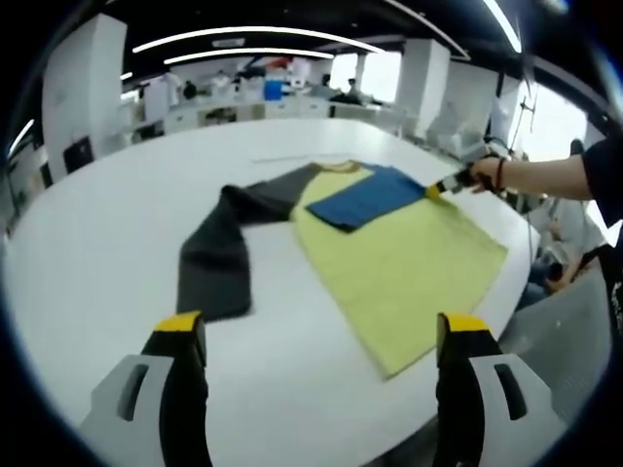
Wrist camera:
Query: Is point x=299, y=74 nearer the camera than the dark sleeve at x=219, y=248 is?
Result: No.
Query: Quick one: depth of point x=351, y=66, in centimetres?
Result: Roughly 469.8 cm.
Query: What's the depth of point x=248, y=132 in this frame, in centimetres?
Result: Roughly 73.3 cm.
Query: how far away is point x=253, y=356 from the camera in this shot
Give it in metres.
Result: Roughly 0.150 m.
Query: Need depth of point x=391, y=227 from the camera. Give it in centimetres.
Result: Roughly 31.8 cm.
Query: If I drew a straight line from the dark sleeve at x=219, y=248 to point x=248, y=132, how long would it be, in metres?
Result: Roughly 0.663 m.
